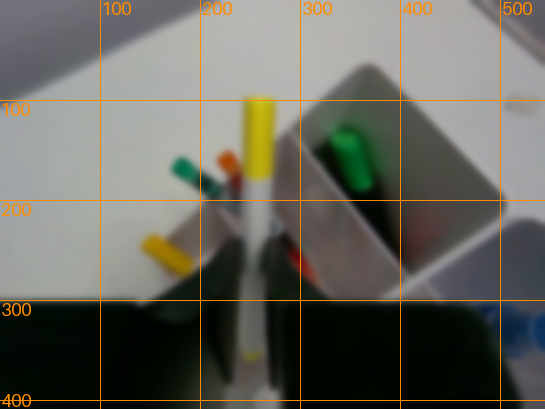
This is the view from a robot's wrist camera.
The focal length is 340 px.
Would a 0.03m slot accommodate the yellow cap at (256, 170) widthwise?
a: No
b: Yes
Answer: b
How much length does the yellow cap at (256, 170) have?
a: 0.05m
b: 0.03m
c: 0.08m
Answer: b
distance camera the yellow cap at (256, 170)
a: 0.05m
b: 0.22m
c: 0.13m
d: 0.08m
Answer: c
